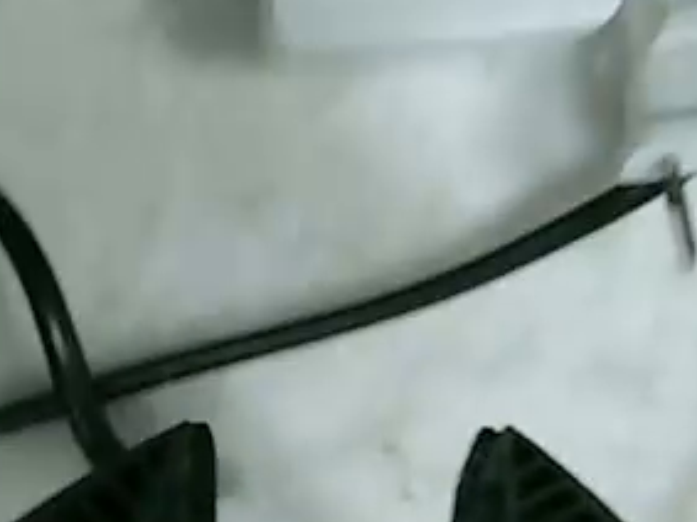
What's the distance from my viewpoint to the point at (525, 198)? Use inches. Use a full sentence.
From where the picture was taken, the point at (525, 198) is about 6.8in away.
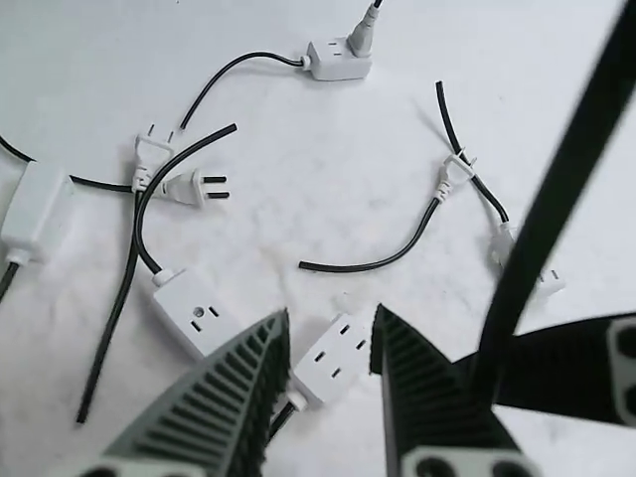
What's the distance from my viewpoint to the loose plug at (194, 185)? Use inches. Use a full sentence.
From where the picture was taken, the loose plug at (194, 185) is about 11.1in away.
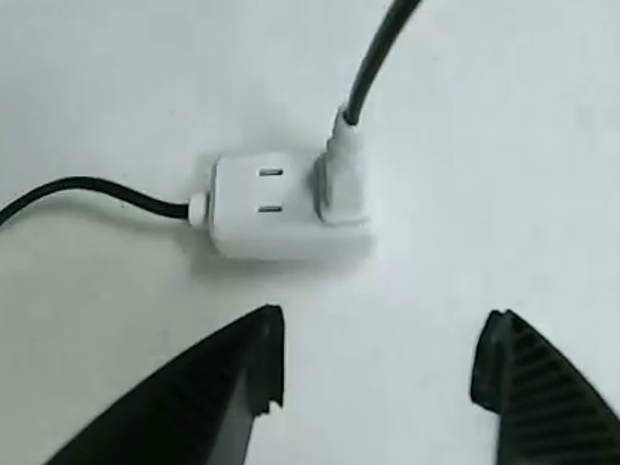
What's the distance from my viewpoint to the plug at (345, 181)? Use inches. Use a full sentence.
From where the picture was taken, the plug at (345, 181) is about 7.2in away.
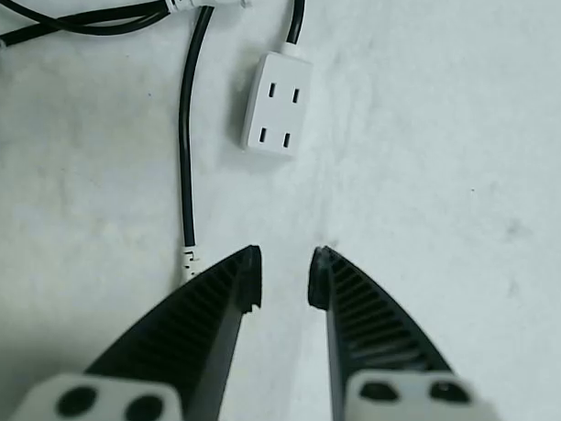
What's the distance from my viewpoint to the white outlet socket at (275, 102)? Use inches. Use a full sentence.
From where the picture was taken, the white outlet socket at (275, 102) is about 7.7in away.
